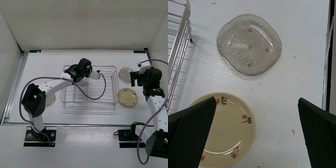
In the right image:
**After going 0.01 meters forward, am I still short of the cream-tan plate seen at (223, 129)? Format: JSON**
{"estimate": true}

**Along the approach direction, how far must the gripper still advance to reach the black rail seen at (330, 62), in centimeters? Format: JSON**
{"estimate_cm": 23.5}

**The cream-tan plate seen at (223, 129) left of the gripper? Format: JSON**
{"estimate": true}

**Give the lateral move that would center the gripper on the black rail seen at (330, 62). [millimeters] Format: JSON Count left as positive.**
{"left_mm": -208}

